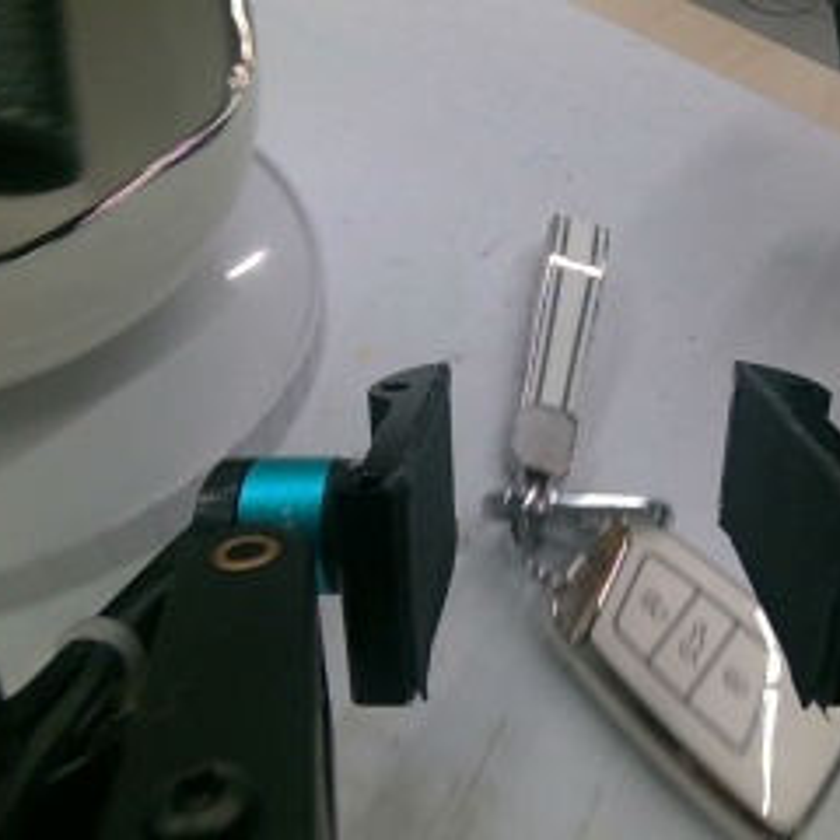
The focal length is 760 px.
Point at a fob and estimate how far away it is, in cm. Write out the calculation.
Location: (666, 642)
Opposite edges: (583, 560), (818, 795)
Span in the image = √((818 - 583)² + (795 - 560)²) = 332 px
Actual span ≈ 6.3 cm
Depth = focal length · actual span / span in the image = 760 · 6.3 / 332 = 14.4 cm
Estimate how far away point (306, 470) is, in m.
0.084
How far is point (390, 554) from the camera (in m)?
0.079
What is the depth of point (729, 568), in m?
0.188
